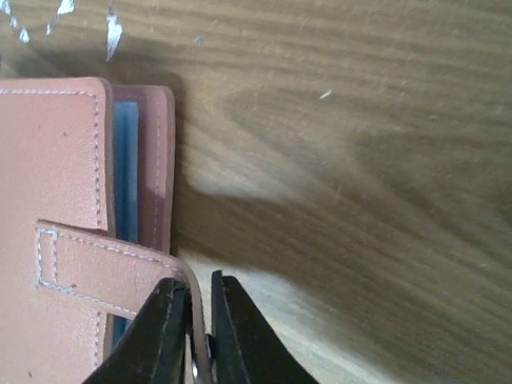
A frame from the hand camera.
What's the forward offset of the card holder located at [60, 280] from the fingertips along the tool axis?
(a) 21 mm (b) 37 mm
a
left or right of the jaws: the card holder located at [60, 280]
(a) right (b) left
b
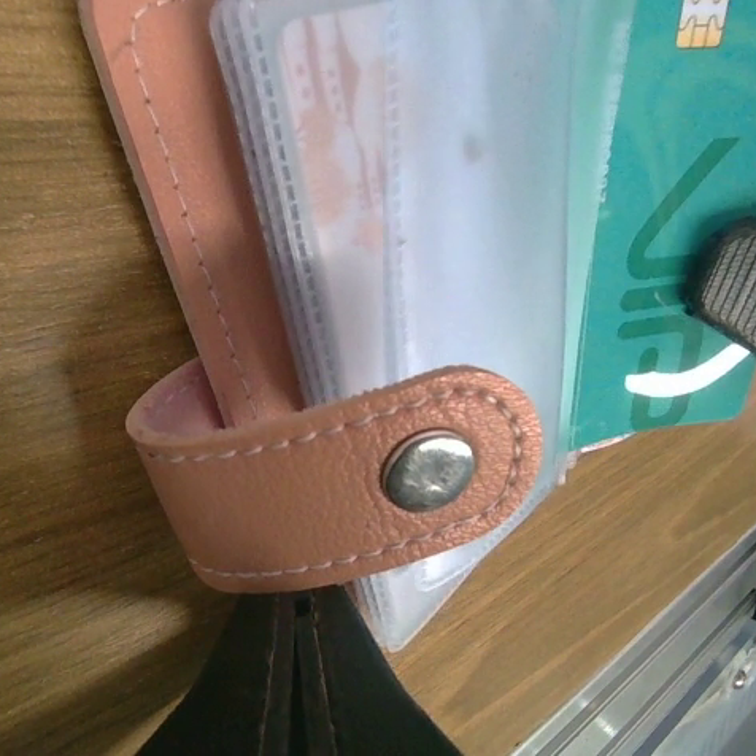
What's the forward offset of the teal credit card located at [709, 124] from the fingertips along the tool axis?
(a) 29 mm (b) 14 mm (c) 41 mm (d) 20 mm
c
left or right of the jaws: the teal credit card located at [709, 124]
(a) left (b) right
b
